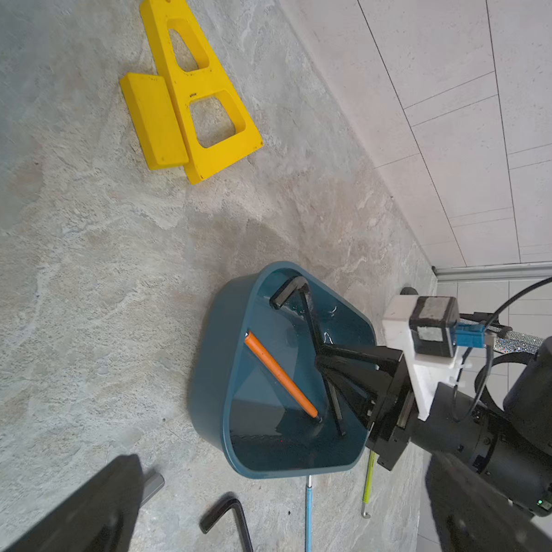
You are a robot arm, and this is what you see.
the small yellow slab near (147,96)_width (inches): 1.2
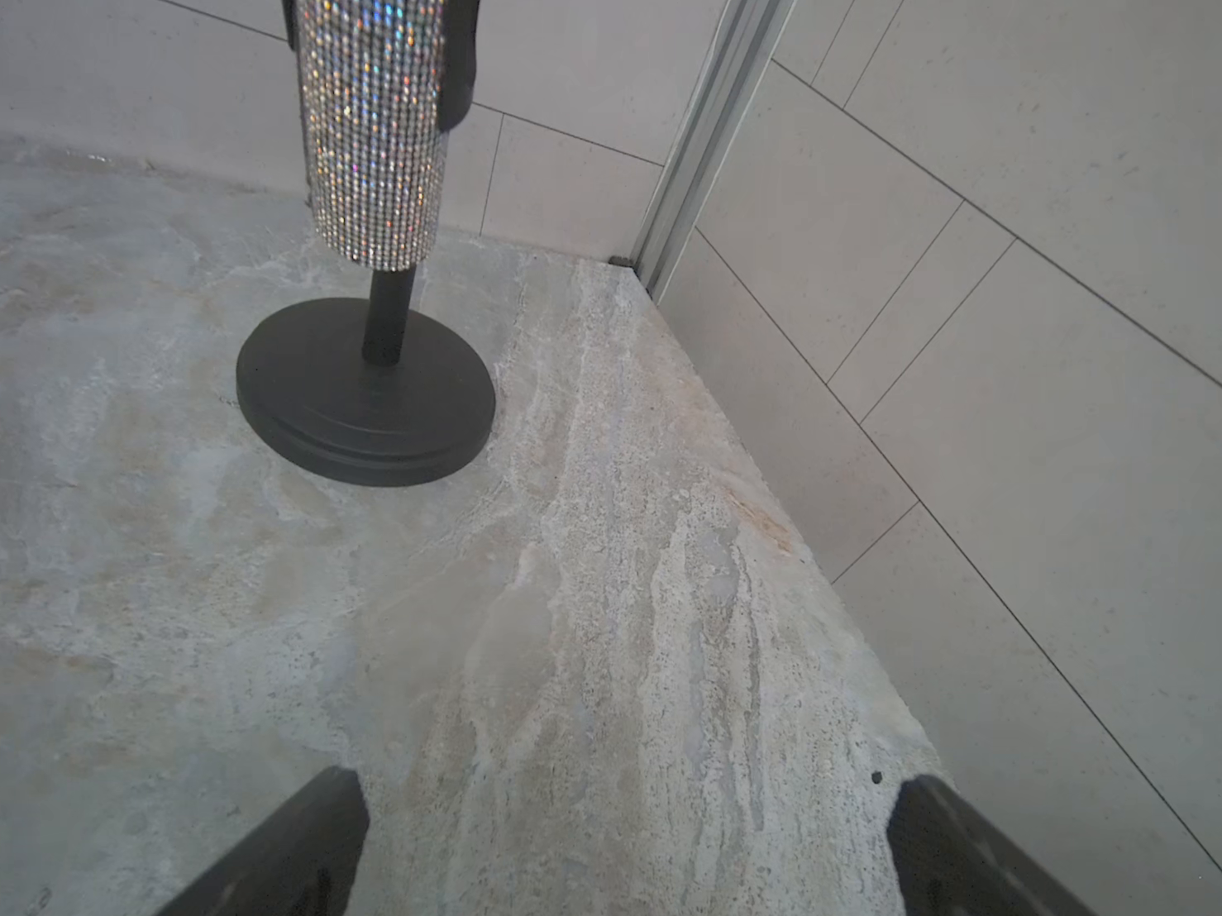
the black round stand near (365,389)_width (inches): 4.3
